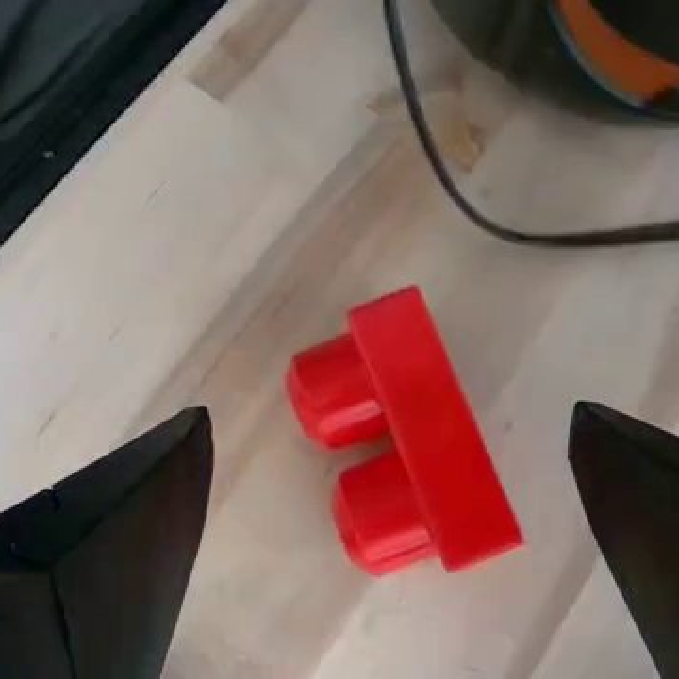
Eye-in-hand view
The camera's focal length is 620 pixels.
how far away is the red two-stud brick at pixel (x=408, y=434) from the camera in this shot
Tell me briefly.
5.4in from the camera.
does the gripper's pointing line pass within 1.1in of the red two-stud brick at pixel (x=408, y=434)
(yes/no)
yes
